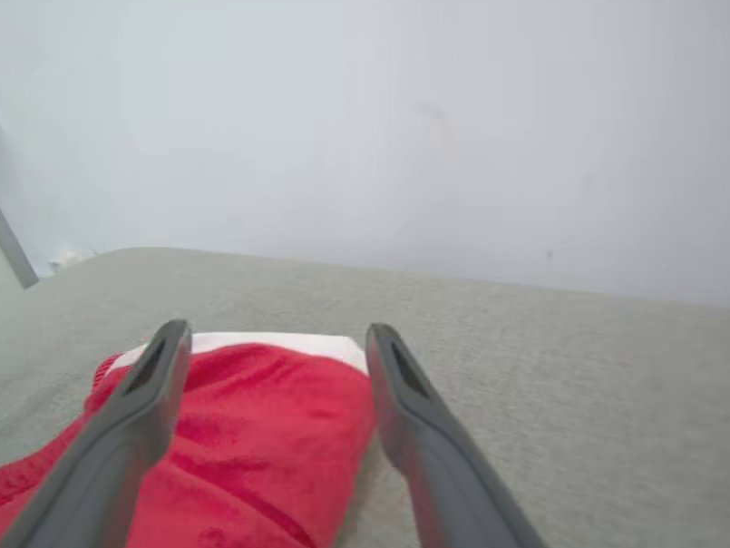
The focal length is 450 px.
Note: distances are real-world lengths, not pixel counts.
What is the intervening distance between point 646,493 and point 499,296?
0.562 feet

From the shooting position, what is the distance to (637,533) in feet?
0.574

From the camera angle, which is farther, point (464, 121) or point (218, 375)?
point (464, 121)

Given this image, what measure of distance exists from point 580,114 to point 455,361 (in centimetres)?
35.3

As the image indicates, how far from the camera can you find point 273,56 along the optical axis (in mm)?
586

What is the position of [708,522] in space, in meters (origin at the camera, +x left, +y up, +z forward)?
(-0.122, -0.089, 0.177)

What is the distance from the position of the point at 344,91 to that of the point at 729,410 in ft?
1.625

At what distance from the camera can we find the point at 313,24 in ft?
1.793

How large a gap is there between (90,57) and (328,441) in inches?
33.46

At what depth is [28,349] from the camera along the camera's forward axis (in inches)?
12.78

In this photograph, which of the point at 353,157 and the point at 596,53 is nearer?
the point at 596,53

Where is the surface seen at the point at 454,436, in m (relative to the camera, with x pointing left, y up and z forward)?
(-0.014, -0.027, 0.078)

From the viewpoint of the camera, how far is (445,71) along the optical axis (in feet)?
1.700

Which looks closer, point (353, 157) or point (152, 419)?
point (152, 419)

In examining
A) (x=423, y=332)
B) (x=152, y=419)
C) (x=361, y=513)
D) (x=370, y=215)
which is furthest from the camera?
(x=370, y=215)

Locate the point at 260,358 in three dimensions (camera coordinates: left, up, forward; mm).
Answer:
(46, -37, 190)

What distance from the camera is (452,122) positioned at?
0.545 meters

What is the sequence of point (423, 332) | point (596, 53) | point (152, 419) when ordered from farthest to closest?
point (596, 53), point (423, 332), point (152, 419)

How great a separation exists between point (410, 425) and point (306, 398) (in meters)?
0.107

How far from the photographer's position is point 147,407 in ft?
0.243

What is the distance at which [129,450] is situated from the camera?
0.068m

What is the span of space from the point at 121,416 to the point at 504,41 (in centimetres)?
52.3

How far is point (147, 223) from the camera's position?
2.870ft
